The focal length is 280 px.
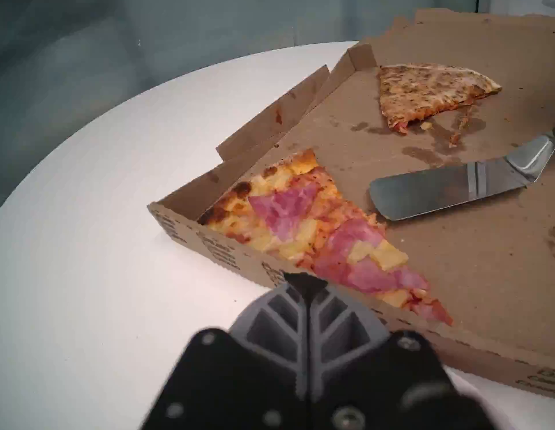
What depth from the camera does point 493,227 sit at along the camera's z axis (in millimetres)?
190

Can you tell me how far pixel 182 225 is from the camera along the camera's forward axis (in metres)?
0.201

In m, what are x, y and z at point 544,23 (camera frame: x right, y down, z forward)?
(0.692, -0.508, 0.509)

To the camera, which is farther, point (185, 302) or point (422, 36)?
point (422, 36)

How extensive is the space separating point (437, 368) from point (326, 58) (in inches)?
24.40

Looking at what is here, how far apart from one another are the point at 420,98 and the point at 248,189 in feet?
0.838

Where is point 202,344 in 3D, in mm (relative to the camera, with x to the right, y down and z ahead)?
(-21, 36, 78)

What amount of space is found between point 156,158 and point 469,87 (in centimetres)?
43.7

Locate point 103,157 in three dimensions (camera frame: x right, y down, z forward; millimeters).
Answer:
(-268, -86, 422)

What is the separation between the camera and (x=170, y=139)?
0.416m

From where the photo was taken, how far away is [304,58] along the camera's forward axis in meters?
0.590

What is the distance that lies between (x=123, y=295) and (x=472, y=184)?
1.002 feet

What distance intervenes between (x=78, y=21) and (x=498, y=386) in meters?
0.893

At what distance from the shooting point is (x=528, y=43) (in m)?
0.465

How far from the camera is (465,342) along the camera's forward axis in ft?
0.344

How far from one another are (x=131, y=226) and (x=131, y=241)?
2.2 centimetres

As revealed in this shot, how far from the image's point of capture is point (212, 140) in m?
0.386

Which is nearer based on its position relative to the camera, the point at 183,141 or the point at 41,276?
the point at 41,276

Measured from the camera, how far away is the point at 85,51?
0.590m

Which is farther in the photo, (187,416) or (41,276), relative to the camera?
(41,276)

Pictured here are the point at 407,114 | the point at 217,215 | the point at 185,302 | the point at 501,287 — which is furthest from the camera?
the point at 407,114

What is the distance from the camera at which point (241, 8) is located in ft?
2.387

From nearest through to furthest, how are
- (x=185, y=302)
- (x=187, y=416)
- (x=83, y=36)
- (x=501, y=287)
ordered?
(x=187, y=416) < (x=501, y=287) < (x=185, y=302) < (x=83, y=36)
